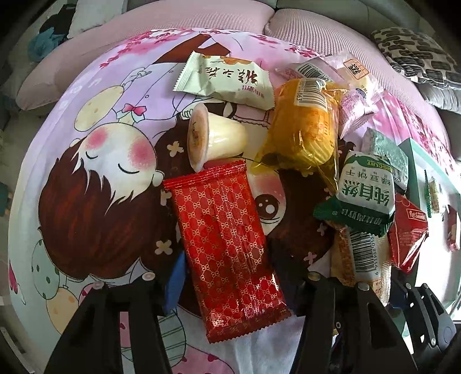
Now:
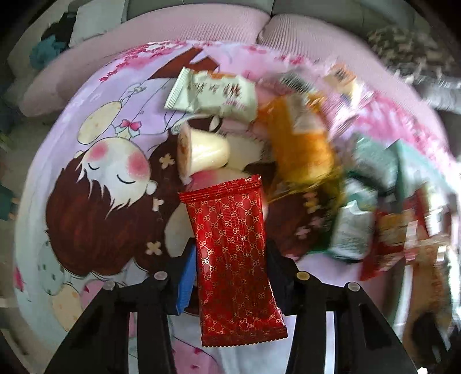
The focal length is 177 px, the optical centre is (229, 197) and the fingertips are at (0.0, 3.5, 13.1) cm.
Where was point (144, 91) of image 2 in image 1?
[149, 75]
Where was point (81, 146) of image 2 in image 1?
[78, 133]
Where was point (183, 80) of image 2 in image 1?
[194, 64]
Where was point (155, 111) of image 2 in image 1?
[162, 95]
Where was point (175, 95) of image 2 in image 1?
[185, 78]
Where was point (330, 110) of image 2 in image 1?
[346, 103]
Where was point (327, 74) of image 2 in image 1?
[340, 67]
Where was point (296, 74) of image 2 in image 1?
[312, 65]
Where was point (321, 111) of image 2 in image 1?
[338, 103]
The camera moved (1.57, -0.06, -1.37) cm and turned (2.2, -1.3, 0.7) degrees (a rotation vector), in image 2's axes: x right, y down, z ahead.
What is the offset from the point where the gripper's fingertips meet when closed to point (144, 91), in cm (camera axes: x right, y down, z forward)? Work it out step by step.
Match in image 1: (149, 75)
Lens distortion: large, but it has little effect on this depth
With the camera's turn undone = (149, 75) rotated by (-2.2, 1.3, -0.7) degrees = (154, 87)
Shift in x = 154 - 144 = 10 px
Pixels from centre = 154 - 229 = -75 px
Depth = (focal length × move right - pixels from centre × move ahead) / shift = (177 × 1.57 - (-75) × (-1.37)) / 10 = (277.89 - 102.75) / 10 = 175.14 / 10 = 17.5 cm
Right of the camera ≈ -10.8 cm
Down from the camera ≈ -13.5 cm
Offset = (right, down, depth) - fingertips = (-10.8, -13.5, 17.5) - (0.0, 3.5, 13.1) = (-10.8, -17.0, 4.4) cm
Between the fingers? no
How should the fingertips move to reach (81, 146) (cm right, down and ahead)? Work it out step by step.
Match in image 1: (78, 133)
Lens distortion: too large to triangulate
Depth ≈ 14.7 cm
Right of the camera ≈ -17.4 cm
Down from the camera ≈ -6.1 cm
Offset = (right, down, depth) - fingertips = (-17.4, -6.1, 14.7) - (0.0, 3.5, 13.1) = (-17.4, -9.6, 1.6) cm
Between the fingers? no
